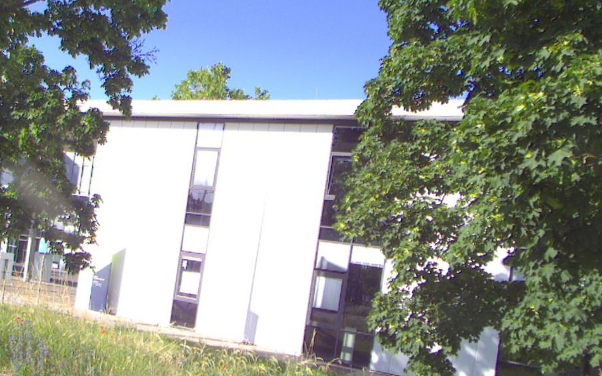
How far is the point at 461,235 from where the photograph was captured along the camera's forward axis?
9001 mm

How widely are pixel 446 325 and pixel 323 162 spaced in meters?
14.0

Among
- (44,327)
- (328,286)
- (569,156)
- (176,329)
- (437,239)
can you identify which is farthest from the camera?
(176,329)

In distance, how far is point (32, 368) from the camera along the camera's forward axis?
728 cm

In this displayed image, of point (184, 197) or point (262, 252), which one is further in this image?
point (184, 197)

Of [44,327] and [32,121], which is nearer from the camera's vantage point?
[44,327]

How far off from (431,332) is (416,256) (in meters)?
1.15

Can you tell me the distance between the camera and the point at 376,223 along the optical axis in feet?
30.6

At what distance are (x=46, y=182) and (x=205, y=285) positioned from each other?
8.55 metres

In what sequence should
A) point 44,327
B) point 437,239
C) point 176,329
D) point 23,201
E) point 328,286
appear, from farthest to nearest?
point 176,329 → point 328,286 → point 23,201 → point 437,239 → point 44,327

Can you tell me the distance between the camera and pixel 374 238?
9.32 meters

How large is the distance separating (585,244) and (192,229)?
19.0 m

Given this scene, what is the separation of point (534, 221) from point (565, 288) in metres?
0.83

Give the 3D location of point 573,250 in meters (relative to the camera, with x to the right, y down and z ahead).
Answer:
(2.50, 0.59, 6.61)

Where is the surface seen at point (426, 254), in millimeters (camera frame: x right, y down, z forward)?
(1606, 860, 8955)

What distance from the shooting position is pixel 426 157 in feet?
39.5

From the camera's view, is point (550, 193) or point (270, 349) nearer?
point (550, 193)

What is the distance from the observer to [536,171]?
5437 mm

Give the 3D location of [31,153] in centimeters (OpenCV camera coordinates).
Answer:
(-625, -82, 1466)

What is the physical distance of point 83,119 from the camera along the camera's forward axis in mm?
12507

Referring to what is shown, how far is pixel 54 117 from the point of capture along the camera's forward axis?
12.8 metres

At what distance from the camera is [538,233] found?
6601 millimetres

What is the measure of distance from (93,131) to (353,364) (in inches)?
504
